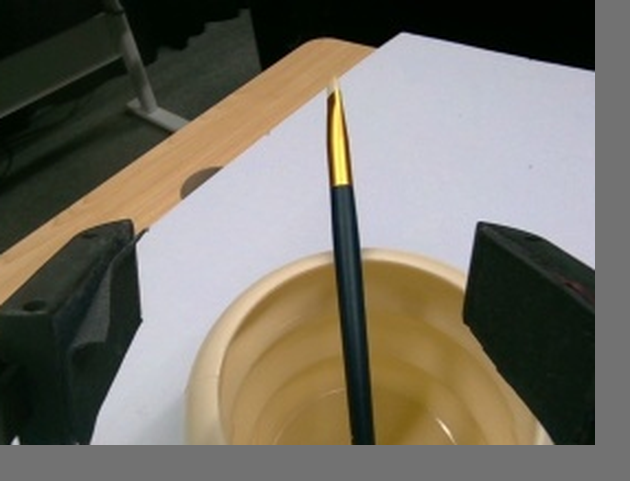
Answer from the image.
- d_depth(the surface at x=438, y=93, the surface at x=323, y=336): 0.201m
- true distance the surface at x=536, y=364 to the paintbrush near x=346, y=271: 0.062m
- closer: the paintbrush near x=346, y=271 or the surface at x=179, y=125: the paintbrush near x=346, y=271
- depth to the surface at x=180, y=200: 0.328m
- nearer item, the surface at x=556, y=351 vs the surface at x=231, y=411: the surface at x=556, y=351
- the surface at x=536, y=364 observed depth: 0.084m
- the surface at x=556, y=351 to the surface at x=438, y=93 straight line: 0.338m
